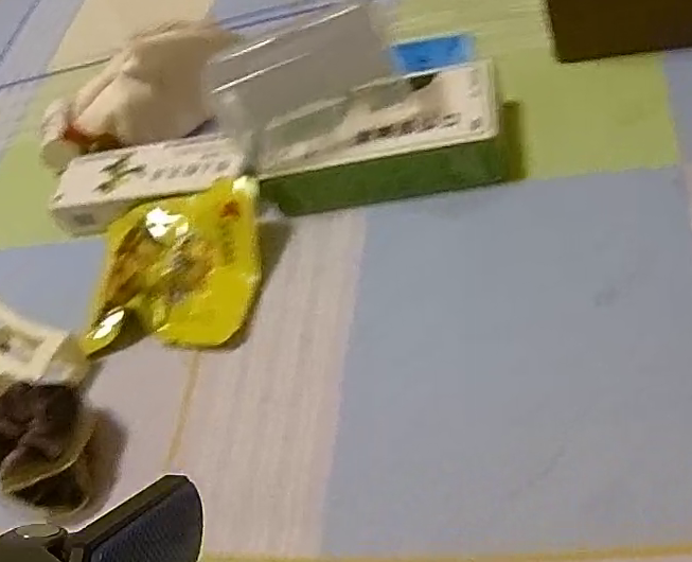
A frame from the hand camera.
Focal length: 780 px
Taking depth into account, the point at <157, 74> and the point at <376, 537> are 0.28 m apart.
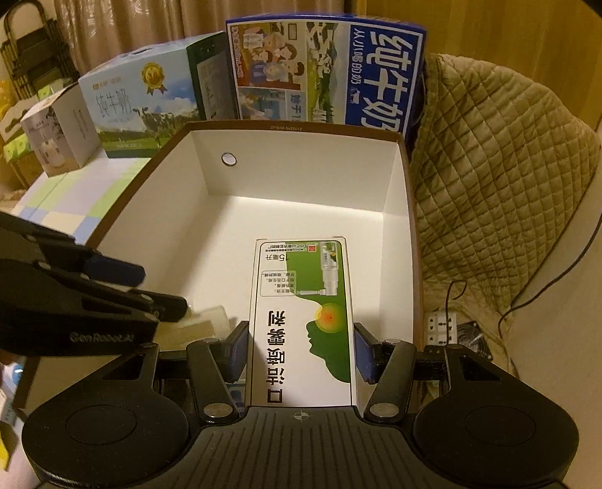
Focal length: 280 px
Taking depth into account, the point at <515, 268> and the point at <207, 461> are 0.69 m apart.
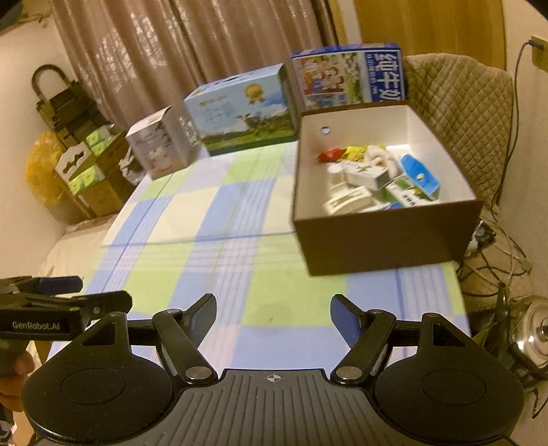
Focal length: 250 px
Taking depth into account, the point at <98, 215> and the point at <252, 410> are 1.67 m apart.
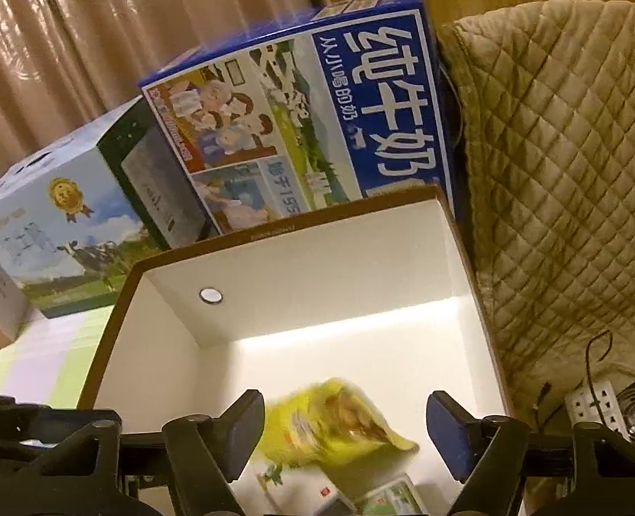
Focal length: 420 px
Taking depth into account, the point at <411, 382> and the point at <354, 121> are 0.23 m apart.
